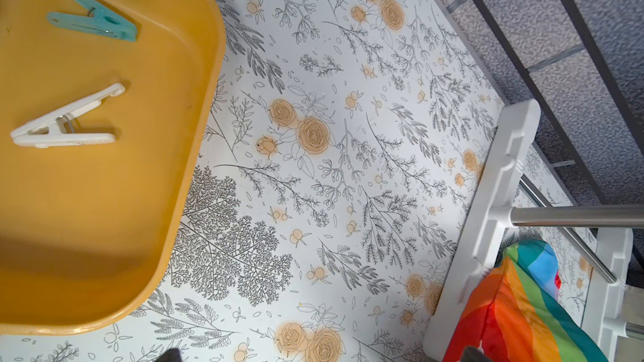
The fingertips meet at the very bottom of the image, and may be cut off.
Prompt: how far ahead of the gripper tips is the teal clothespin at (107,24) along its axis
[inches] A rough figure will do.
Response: 8 in

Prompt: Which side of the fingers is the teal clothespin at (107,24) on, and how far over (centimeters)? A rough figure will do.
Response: 17 cm left

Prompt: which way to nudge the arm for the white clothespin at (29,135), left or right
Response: Left

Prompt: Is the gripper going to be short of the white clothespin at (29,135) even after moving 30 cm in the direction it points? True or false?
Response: False

